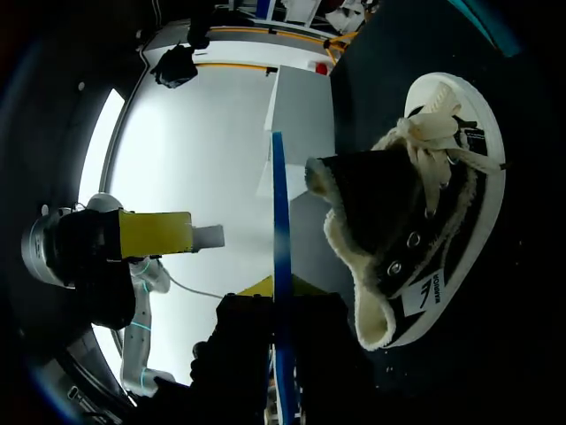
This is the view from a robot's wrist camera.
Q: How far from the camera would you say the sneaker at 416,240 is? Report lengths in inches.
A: 3.2 inches.
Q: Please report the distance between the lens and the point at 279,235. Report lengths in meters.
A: 0.098 meters.
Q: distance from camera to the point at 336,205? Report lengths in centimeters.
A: 8.4 centimeters.
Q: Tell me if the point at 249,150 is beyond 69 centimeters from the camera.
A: Yes.
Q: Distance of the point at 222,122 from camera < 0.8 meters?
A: No.
